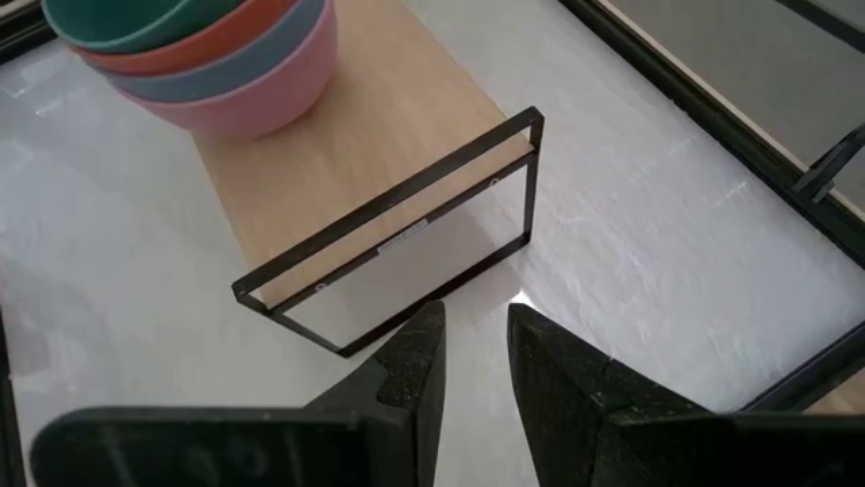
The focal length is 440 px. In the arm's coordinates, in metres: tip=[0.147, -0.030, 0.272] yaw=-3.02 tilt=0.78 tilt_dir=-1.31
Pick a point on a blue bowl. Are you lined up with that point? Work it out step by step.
Blue bowl: pixel (214, 79)
Where the gripper would land if it went straight down: (498, 398)
Gap right in the picture: about -0.145 m
Gap up in the picture: about 0.151 m
Picture right, in the arm's axes = (cos(yaw), sin(yaw)) = (cos(-3.02), sin(-3.02)) = (-0.993, -0.121)
Picture up, in the arm's axes = (-sin(yaw), cos(yaw)) = (0.121, -0.993)
Move = gap right * picture right + gap up * picture up = -0.145 * (-0.993, -0.121) + 0.151 * (0.121, -0.993) = (0.162, -0.132) m
Target = tip + move = (0.147, -0.030) + (0.162, -0.132) = (0.309, -0.162) m
Distance to move = sqrt(0.162^2 + (-0.132)^2) = 0.209 m
Lined up (within 0.02 m)? 0.209 >= 0.02, so no
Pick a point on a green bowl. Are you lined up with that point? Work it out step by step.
Green bowl: pixel (110, 26)
Where the gripper would land if it went straight down: (498, 398)
Gap right in the picture: about -0.223 m
Gap up in the picture: about 0.200 m
Picture right, in the arm's axes = (cos(yaw), sin(yaw)) = (cos(-3.02), sin(-3.02)) = (-0.993, -0.121)
Picture up, in the arm's axes = (-sin(yaw), cos(yaw)) = (0.121, -0.993)
Move = gap right * picture right + gap up * picture up = -0.223 * (-0.993, -0.121) + 0.200 * (0.121, -0.993) = (0.246, -0.172) m
Target = tip + move = (0.147, -0.030) + (0.246, -0.172) = (0.393, -0.202) m
Distance to move = sqrt(0.246^2 + (-0.172)^2) = 0.300 m
Lined up (within 0.02 m)? 0.300 >= 0.02, so no
